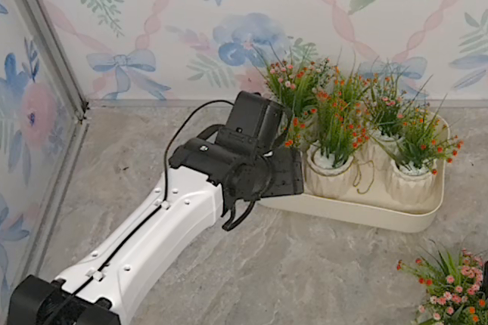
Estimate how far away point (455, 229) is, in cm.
103.9
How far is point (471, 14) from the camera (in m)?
1.101
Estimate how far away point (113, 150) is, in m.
1.158
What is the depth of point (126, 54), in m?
1.172
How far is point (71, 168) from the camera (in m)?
1.138
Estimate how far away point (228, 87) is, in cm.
124.0
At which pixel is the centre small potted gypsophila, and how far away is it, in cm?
(385, 104), 103.9 cm
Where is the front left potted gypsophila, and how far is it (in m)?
(422, 137), 0.983 m
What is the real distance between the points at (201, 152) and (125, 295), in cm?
19.1
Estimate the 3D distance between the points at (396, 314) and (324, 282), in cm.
13.1
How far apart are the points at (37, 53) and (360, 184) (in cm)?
68.4
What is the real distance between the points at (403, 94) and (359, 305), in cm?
39.4
